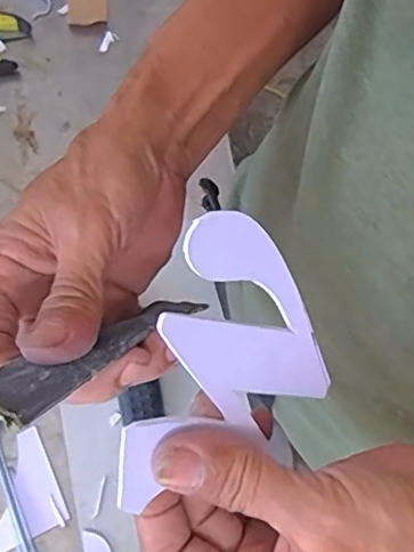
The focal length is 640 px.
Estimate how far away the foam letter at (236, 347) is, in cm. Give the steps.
Endpoints: (232, 210), (133, 515)
Actual size: about 12.1 cm
Size in the image = sqrt((232 - 133)^2 + (515 - 210)^2) = 321 px
Depth = focal length * actual size / size in the image = 640 * 12.1 / 321 = 24.1 cm
